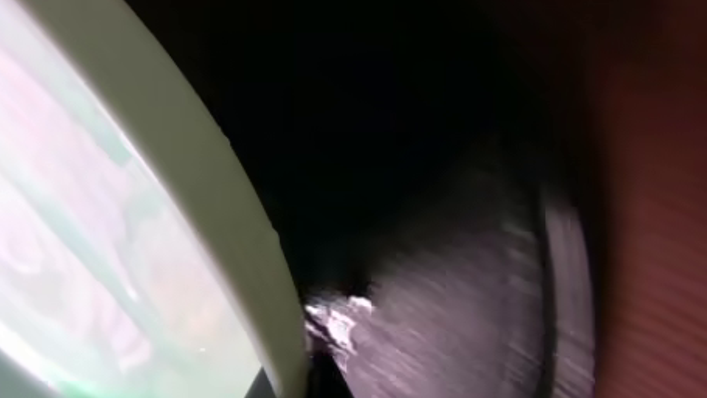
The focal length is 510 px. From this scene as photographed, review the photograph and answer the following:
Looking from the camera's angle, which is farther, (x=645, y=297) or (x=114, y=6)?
(x=645, y=297)

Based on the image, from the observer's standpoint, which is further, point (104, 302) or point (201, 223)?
point (104, 302)

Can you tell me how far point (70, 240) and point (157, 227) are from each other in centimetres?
3.4

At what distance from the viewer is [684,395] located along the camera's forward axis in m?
0.152

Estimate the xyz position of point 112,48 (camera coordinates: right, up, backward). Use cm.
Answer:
(-3.3, 2.0, -6.5)

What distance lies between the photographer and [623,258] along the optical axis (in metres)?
0.148

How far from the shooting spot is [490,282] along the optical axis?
0.163 metres

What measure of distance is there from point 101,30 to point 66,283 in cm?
9.0

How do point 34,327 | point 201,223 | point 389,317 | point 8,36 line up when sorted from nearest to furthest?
point 201,223 → point 8,36 → point 34,327 → point 389,317

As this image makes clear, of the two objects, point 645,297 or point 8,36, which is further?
point 645,297

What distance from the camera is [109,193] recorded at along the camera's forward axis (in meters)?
0.103

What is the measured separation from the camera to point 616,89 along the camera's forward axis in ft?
0.458

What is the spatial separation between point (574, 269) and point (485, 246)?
0.025 meters

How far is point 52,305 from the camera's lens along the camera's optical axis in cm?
13.6

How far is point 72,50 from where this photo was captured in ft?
0.195

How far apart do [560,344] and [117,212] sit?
0.133 meters

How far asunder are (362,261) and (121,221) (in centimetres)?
9.3

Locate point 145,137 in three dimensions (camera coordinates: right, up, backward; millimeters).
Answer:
(-27, 8, -63)

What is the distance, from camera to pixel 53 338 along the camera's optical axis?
0.470 feet

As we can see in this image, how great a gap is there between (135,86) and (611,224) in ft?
0.429

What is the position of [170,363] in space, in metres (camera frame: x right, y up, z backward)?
(-0.047, -0.042, -0.124)

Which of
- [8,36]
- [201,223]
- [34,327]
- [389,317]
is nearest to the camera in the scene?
[201,223]

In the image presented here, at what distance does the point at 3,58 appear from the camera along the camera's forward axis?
0.302 feet
